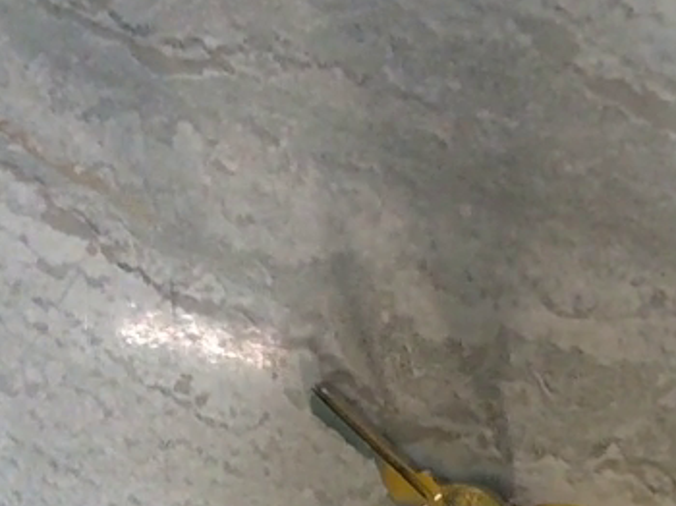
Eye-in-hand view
(1) If I'm looking through this camera, how far away is the surface at (273, 31)?
Solution: ~9.3 cm
(2) How far off is the surface at (223, 20) from whoever took this picture?
Solution: ~9.5 cm
(3) how far away is the surface at (454, 267) from the camera in this shot
Solution: ~9.3 cm
